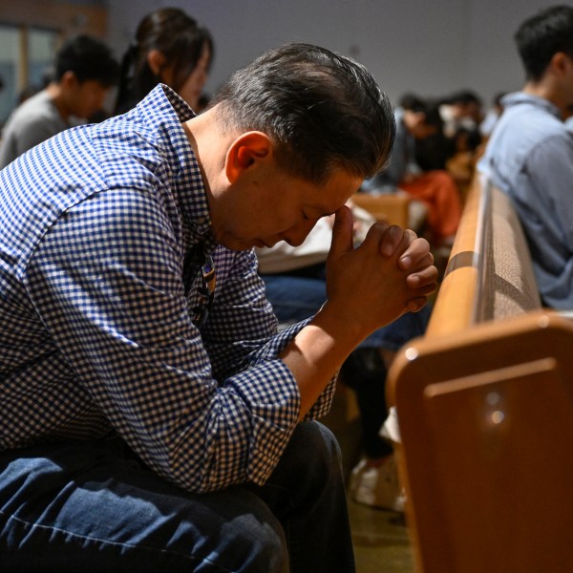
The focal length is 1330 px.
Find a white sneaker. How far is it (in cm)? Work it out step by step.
Pixel: (377, 485)
Endpoints: (352, 470), (404, 502)
Apparent size = sqrt((404 - 352)**2 + (502 - 470)**2) = 61 px
Real size ~ 20.0 cm
Depth = focal length * real size / apparent size = 1330 * 20.0 / 61 = 436.1 cm
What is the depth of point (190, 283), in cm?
272.5
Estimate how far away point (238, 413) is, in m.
2.426
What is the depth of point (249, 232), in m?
2.615
